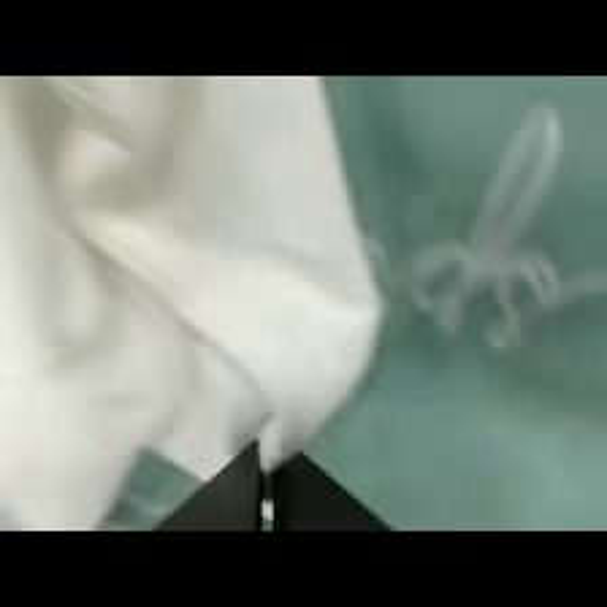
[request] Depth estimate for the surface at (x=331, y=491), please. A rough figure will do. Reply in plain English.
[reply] About 15 centimetres from the camera.
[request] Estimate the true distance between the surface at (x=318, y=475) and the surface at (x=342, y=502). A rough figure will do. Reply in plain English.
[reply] Somewhere around 2 centimetres.
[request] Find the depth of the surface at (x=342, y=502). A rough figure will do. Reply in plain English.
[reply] Around 15 centimetres.
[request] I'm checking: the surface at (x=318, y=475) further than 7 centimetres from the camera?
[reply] yes
